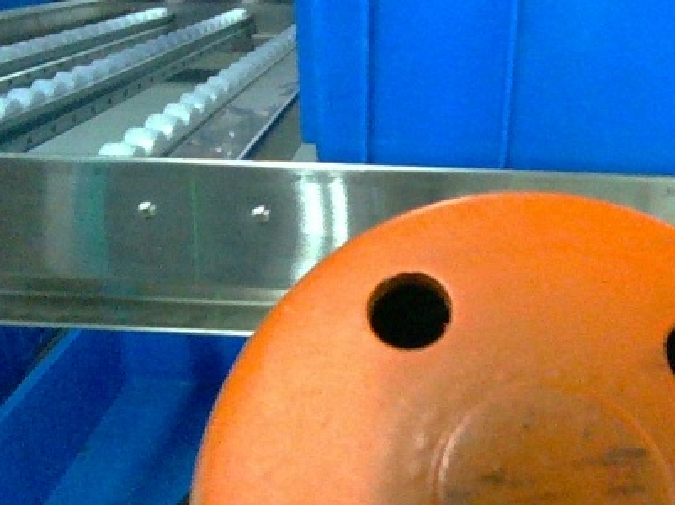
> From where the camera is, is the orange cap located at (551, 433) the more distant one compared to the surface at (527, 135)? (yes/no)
no
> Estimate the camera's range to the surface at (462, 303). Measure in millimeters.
77mm
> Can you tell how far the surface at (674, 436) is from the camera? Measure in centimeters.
6.7cm
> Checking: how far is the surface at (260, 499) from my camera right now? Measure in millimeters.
71mm
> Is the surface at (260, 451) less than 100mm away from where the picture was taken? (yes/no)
yes
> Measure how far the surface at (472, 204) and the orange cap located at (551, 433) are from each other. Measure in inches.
1.2in
